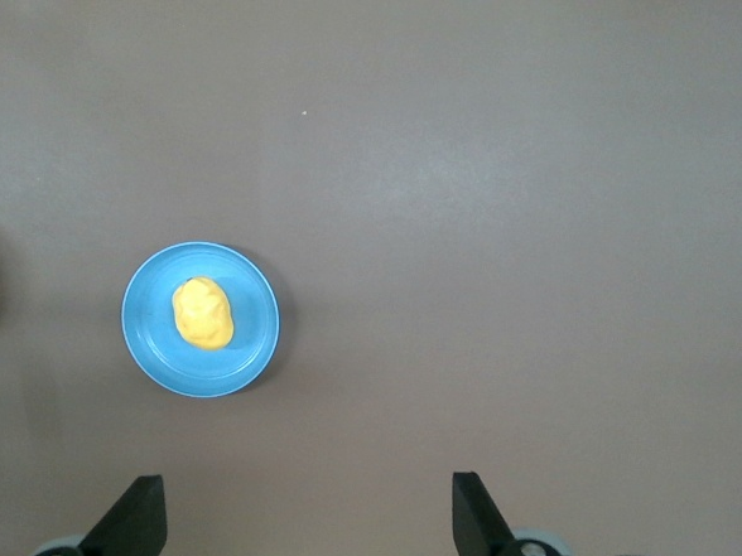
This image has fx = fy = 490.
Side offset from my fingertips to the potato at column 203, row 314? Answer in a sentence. The lateral move that lines the hand up with the potato at column 203, row 314 is 0.146 meters to the left.
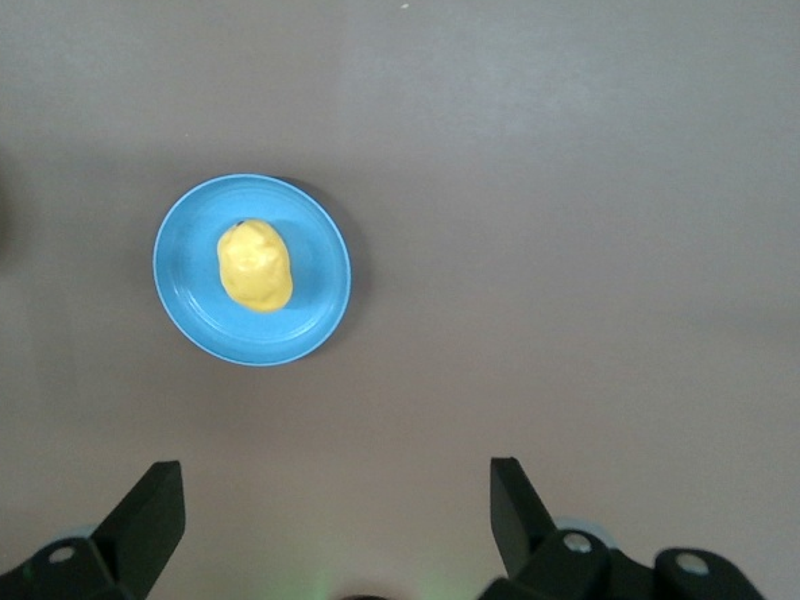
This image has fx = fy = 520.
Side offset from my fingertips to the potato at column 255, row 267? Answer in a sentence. The lateral move that lines the hand up with the potato at column 255, row 267 is 0.092 meters to the left.
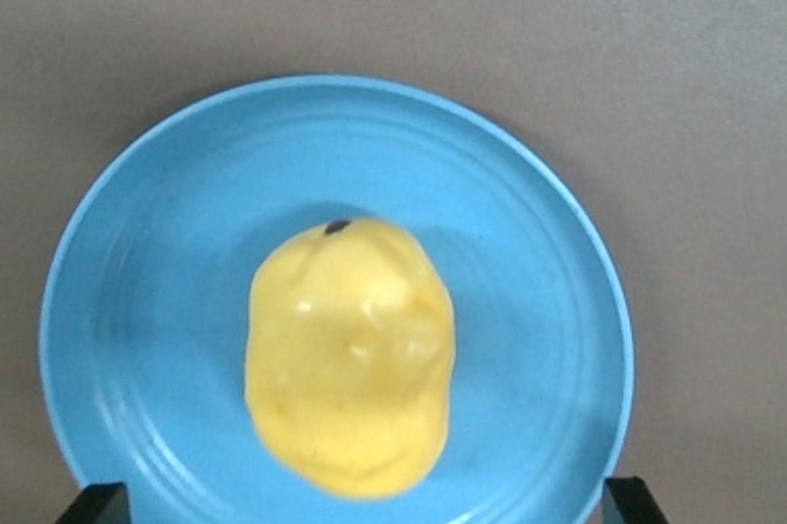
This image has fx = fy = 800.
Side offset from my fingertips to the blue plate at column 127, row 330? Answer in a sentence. The lateral move that lines the hand up with the blue plate at column 127, row 330 is 0.090 meters to the left.
